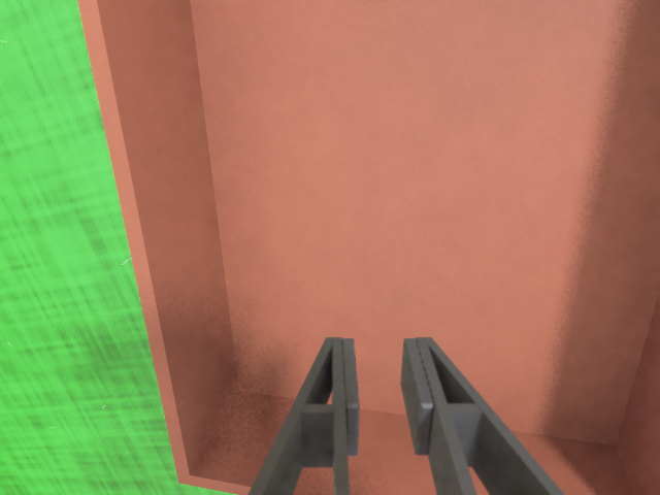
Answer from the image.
In this image, the depth of the bin @ [393, 221] is roughly 18.6 cm.
The photo places pixel [224, 99] at a depth of 18.2 cm.
In camera coordinates, pixel [311, 50] has a depth of 16.8 cm.
The distance between the lens and pixel [292, 367] is 22.6 cm.
Of pixel [226, 428] and pixel [443, 60], the more distant from the viewpoint is pixel [226, 428].
Looking through the camera, pixel [359, 66] is about 16.6 cm away.
